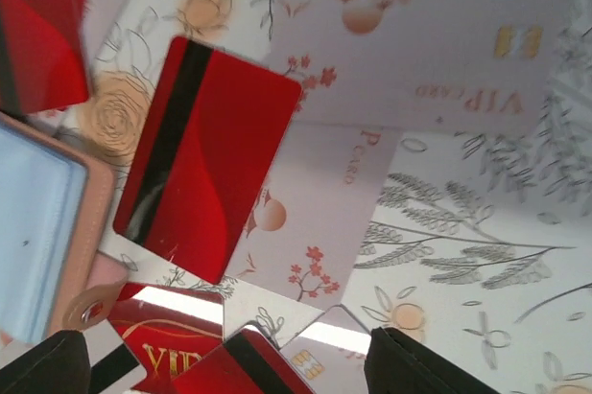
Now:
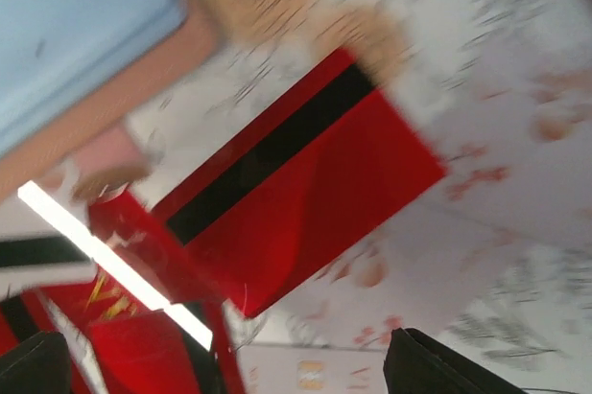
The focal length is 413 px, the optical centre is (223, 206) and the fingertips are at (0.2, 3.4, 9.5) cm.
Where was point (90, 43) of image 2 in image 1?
[47, 221]
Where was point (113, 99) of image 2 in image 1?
[83, 242]
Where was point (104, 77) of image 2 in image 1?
[67, 235]
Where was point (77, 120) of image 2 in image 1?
[72, 270]
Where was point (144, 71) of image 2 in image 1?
[85, 217]
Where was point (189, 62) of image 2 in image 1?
[106, 194]
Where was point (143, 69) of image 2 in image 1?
[84, 216]
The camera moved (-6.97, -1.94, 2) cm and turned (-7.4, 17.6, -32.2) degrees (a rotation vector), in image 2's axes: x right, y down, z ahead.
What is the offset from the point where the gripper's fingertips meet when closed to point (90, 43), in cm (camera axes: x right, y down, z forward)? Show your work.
In image 1: (47, 221)
Lens distortion: small
Corrected for the turn = (47, 221) rotated by (7.4, -17.6, 32.2) degrees = (-89, 9)
Parallax in x = -89 - 90 = -179 px
Pixels from centre = -89 - 223 = -312 px
Depth = (focal length * move right - pixels from centre * move ahead) / parallax = (413 * (-6.97) - (-312) * 2) / (-179) = (-2878.61 - (-624)) / (-179) = -2254.61 / (-179) = 12.6 cm
Right of the camera = (x - centre x) * depth / focal length = (90 - 223) * 12.6 / 413 = -4.1 cm
Down from the camera = (y - centre y) * depth / focal length = (43 - 206) * 12.6 / 413 = -5.0 cm
Offset = (right, down, depth) - fingertips = (-4.1, -5.0, 12.6) - (0.2, 3.4, 9.5) = (-4.3, -8.4, 3.1) cm
Between the fingers? no
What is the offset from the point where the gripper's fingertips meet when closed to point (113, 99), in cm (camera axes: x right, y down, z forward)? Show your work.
In image 1: (83, 242)
Lens distortion: small
Corrected for the turn = (83, 242) rotated by (7.4, -17.6, 32.2) degrees = (-57, 58)
Parallax in x = -57 - 113 = -170 px
Pixels from centre = -57 - 223 = -280 px
Depth = (focal length * move right - pixels from centre * move ahead) / parallax = (413 * (-6.97) - (-280) * 2) / (-170) = (-2878.61 - (-560)) / (-170) = -2318.61 / (-170) = 13.6 cm
Right of the camera = (x - centre x) * depth / focal length = (113 - 223) * 13.6 / 413 = -3.6 cm
Down from the camera = (y - centre y) * depth / focal length = (99 - 206) * 13.6 / 413 = -3.5 cm
Offset = (right, down, depth) - fingertips = (-3.6, -3.5, 13.6) - (0.2, 3.4, 9.5) = (-3.8, -6.9, 4.1) cm
Between the fingers? no
